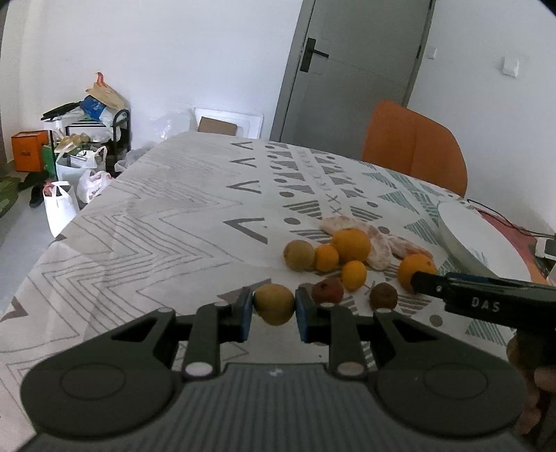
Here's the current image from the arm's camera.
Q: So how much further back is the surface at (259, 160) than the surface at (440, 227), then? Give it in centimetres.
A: 9.1 cm
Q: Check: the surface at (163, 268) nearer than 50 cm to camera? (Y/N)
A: Y
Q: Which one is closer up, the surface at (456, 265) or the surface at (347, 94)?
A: the surface at (456, 265)
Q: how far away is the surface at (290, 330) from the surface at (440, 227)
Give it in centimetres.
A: 28.2 cm
